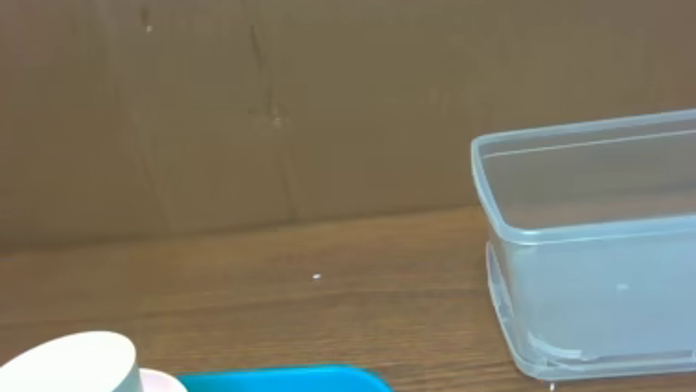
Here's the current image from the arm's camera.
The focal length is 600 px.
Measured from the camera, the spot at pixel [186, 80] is 605 millimetres away.
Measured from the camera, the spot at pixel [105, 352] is 303 millimetres away.
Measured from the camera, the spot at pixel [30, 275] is 650 millimetres away.
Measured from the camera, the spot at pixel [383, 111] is 597 millimetres away.
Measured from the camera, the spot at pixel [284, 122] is 613 millimetres away.
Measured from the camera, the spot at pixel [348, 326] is 456 millimetres away.
